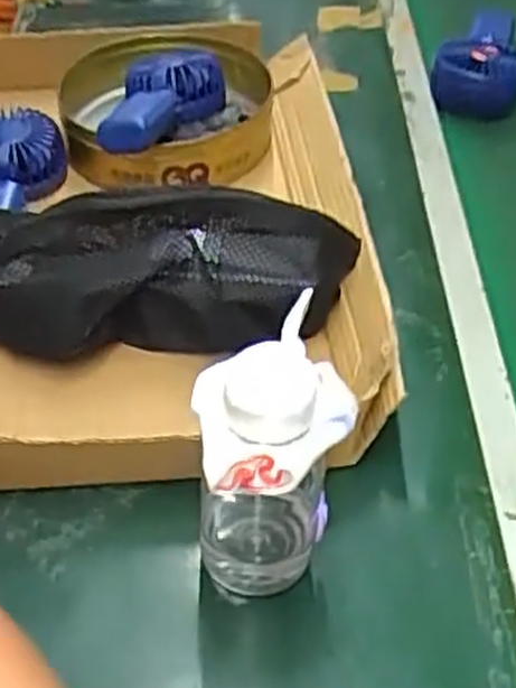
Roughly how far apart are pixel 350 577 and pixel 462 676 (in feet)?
0.283

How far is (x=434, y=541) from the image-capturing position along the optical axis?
0.516 meters

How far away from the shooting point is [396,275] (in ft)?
2.335

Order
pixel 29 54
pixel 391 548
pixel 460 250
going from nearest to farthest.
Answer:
pixel 391 548 → pixel 460 250 → pixel 29 54

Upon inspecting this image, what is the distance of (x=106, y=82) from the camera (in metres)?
0.837

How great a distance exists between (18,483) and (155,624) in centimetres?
12.4

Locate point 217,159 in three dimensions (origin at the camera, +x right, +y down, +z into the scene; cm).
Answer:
(-3.6, -15.0, 74.3)

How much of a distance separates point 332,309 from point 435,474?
149 millimetres

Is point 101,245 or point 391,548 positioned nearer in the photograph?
point 391,548

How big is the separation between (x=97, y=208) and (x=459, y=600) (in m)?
0.335

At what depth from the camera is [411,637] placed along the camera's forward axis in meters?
0.466

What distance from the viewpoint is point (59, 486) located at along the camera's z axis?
51.5 centimetres

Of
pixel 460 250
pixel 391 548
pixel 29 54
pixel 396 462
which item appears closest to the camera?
pixel 391 548

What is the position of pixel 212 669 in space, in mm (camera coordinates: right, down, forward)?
(-24, 176, 442)

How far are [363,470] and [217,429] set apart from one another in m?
0.194

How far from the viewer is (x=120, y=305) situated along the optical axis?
0.570m

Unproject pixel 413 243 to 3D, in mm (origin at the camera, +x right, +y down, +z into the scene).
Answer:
(121, -75, 717)

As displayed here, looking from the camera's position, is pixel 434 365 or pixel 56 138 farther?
pixel 56 138

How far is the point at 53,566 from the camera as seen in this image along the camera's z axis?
0.475 meters

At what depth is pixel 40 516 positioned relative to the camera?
50.4 centimetres

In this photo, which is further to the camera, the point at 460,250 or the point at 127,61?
the point at 127,61

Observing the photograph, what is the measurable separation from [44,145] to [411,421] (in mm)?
377

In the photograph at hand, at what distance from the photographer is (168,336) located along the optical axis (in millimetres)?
595
